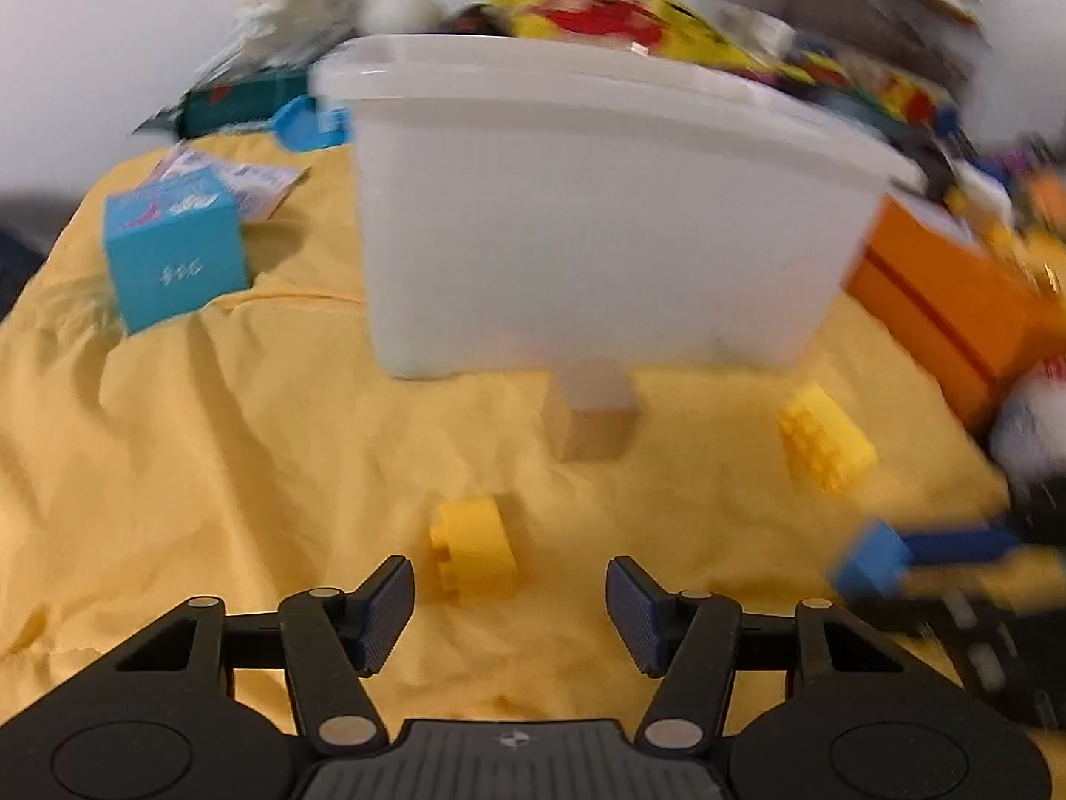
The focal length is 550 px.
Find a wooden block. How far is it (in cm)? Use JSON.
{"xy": [589, 409], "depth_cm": 20.5}
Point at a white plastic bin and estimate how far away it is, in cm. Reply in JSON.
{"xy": [556, 202], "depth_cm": 19.0}
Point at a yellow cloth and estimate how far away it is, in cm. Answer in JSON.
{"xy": [236, 449], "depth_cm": 19.5}
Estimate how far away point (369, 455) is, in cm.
21.1
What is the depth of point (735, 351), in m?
0.265
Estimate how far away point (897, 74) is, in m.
0.388
